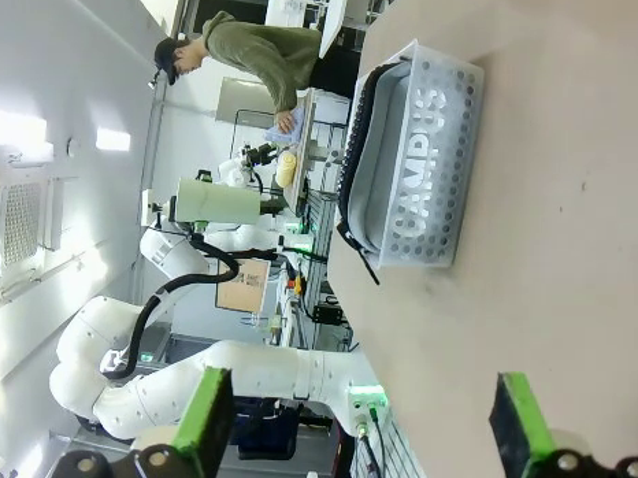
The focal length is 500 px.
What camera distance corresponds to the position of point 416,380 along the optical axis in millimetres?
522

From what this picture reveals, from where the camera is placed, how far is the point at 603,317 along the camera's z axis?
0.269 metres

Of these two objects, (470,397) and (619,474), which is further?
(470,397)

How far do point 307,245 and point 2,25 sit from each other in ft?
9.520

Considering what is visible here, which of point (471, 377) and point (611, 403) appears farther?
point (471, 377)

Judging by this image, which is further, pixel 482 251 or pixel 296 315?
pixel 296 315

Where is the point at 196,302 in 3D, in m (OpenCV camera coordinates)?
(-1.220, 0.628, 4.847)

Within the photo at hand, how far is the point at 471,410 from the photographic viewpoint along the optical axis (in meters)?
0.426

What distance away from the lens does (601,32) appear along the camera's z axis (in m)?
0.269

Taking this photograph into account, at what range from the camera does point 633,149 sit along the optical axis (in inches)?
9.60

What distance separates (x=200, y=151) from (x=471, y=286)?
544.1cm

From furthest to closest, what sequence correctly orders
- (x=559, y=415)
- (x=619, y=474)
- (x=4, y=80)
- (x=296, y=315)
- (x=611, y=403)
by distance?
(x=4, y=80), (x=296, y=315), (x=559, y=415), (x=611, y=403), (x=619, y=474)

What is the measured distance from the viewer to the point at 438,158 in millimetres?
446

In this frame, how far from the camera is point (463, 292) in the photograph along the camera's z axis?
502 millimetres

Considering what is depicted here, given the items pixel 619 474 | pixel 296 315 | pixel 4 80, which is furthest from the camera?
pixel 4 80

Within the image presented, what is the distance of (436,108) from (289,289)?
84.68 inches

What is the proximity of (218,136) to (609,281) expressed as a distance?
5.566 m

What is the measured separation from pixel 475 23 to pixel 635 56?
34.0 centimetres

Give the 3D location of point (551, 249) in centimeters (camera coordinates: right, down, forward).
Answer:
(17.2, 0.8, 34.3)

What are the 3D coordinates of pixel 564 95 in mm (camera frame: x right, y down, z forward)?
(180, -105, 326)

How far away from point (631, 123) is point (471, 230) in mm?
247

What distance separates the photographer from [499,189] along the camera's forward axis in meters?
0.444

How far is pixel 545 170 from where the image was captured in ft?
1.176
